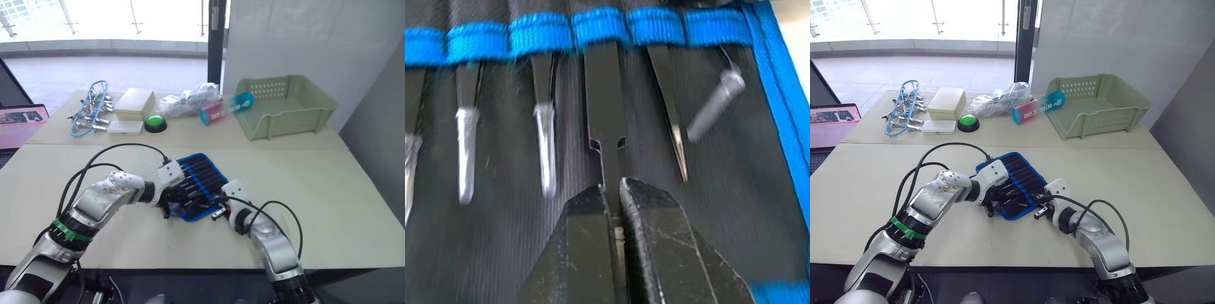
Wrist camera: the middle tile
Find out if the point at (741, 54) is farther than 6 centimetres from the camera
yes

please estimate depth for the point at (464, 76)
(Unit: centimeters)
About 12.2 centimetres.

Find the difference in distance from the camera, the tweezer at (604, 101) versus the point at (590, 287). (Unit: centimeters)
That's about 6.3 centimetres.

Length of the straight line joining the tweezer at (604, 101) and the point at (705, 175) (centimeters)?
Looks like 3.5 centimetres.

